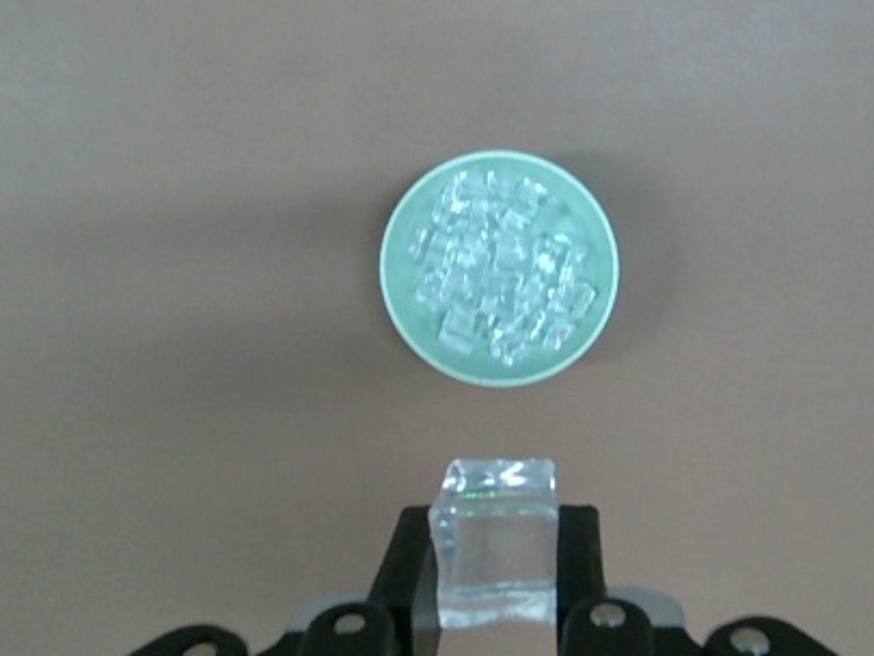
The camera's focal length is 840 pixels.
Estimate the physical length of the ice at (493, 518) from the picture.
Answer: 3.1 cm
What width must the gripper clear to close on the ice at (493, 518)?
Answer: 2.1 cm
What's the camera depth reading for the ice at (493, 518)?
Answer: 14.2 cm
